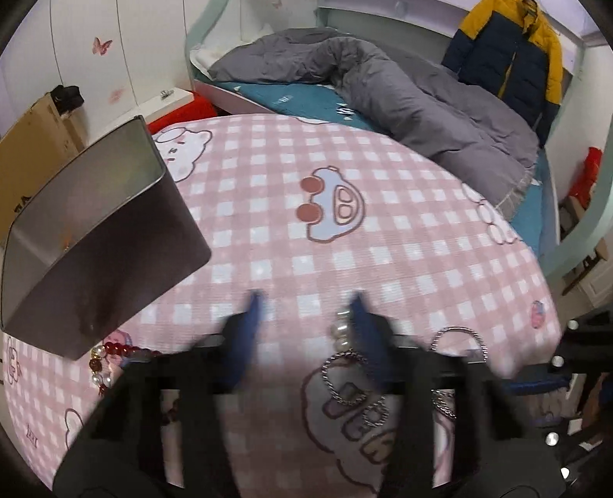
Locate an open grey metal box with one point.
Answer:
(93, 238)

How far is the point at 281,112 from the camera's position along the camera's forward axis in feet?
2.548

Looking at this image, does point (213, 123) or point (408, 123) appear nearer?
point (213, 123)

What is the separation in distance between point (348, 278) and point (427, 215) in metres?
0.083

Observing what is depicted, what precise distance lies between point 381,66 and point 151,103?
3.882 feet

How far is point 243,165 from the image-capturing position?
0.179 m

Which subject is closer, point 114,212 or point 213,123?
point 114,212

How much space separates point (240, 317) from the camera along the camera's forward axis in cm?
9.6

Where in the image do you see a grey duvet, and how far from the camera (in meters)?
(403,87), 0.557 meters

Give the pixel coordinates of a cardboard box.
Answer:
(31, 145)

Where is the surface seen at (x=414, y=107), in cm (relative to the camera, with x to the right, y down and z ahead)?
(29.5, -38.1, 52.2)

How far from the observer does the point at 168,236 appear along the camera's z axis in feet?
0.332

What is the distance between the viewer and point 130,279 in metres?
0.098

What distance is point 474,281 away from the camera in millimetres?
134

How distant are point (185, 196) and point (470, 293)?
8.44 inches

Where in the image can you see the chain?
[345, 374]

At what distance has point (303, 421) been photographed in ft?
0.309

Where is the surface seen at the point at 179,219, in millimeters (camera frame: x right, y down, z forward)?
(-60, -13, 101)

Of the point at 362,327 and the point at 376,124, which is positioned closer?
the point at 362,327

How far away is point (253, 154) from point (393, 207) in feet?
0.394

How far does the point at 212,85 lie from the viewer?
0.981 meters
